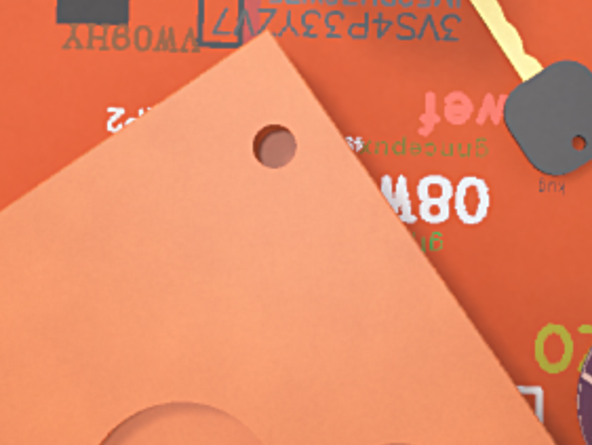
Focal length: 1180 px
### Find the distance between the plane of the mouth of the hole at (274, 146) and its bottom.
0.6 inches

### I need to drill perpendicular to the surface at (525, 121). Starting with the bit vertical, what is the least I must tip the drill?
0 deg

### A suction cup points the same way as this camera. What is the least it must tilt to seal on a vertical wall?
86 deg

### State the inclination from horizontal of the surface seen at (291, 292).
0 deg

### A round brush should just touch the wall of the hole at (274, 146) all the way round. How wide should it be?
0.4 inches

